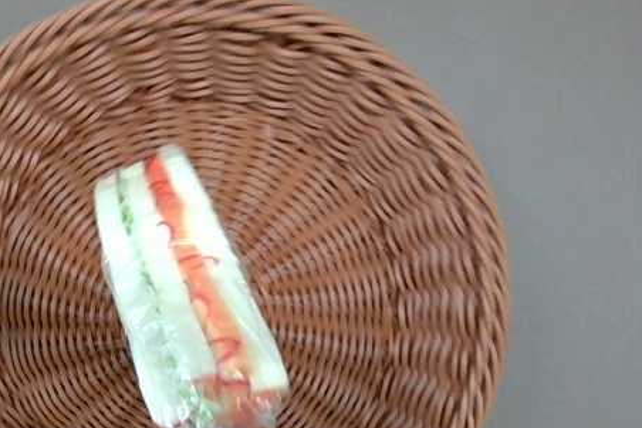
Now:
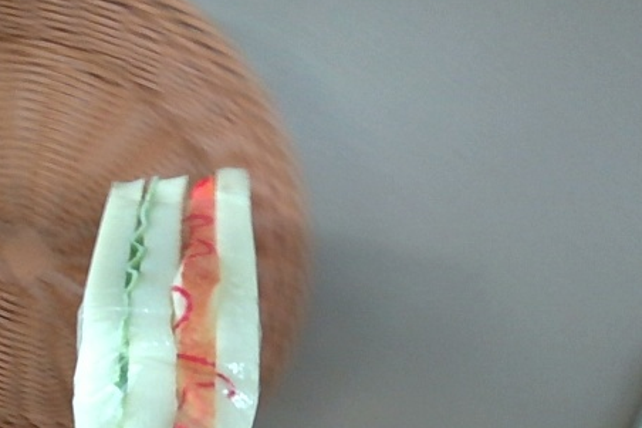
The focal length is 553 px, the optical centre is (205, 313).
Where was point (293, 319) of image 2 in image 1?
[483, 403]
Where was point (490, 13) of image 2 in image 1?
out of view
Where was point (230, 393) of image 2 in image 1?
moved
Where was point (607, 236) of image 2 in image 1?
out of view
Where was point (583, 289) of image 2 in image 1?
out of view
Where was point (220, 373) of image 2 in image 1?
moved
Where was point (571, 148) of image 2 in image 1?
out of view
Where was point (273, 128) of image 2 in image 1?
[487, 209]
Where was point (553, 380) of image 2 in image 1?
out of view
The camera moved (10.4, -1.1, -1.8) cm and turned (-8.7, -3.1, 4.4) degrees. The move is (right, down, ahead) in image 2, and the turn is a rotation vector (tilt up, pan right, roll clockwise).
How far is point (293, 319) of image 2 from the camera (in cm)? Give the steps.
Match in image 1: (483, 403)
Lens distortion: small
With the camera's turn undone = (483, 403) rotated by (8.7, 3.1, -4.4) degrees = (521, 297)
Shift in x = 521 - 293 = 228 px
Pixels from centre = 521 - 205 = 316 px
Depth = (focal length * move right - pixels from centre * move ahead) / shift = (553 * 10.4 - 316 * (-1.8)) / 228 = (5751.2 - (-568.8)) / 228 = 6320 / 228 = 27.7 cm
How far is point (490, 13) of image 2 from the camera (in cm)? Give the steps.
Match in image 1: out of view, so can't triangulate
Estimated depth: about 27.8 cm
